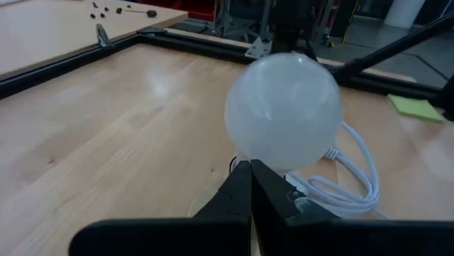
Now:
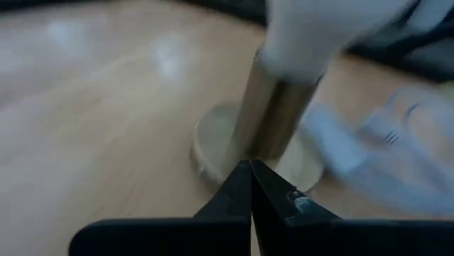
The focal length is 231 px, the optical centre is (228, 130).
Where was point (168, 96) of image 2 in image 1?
[164, 140]
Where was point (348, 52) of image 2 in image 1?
hidden
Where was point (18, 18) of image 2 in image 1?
[43, 89]
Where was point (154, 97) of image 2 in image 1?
[154, 142]
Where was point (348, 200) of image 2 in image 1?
hidden
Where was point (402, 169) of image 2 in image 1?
[338, 175]
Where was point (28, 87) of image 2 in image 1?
[65, 148]
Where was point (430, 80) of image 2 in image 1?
[378, 94]
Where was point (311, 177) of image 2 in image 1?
hidden
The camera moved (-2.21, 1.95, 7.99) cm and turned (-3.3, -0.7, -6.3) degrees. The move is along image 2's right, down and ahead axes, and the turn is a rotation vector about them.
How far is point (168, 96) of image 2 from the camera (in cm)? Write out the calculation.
Same point in image 1: (164, 140)
Lens distortion: small
With the camera's turn undone = (164, 140) rotated by (3.3, 0.7, 6.3) degrees = (167, 120)
Parallax in y = 120 − 96 = 24 px
Pixels from centre = 120 − 130 = -10 px
Depth = (focal length × move down − pixels from centre × move ahead) ÷ parallax = (231 × 1.95 − (-10) × 7.99) ÷ 24 = (450.45 − (-79.9)) ÷ 24 = 530.35 ÷ 24 = 22.1 cm
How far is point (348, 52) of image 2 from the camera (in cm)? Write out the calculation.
Same point in image 1: hidden, so can't triangulate
Estimated depth ≈ 43.3 cm
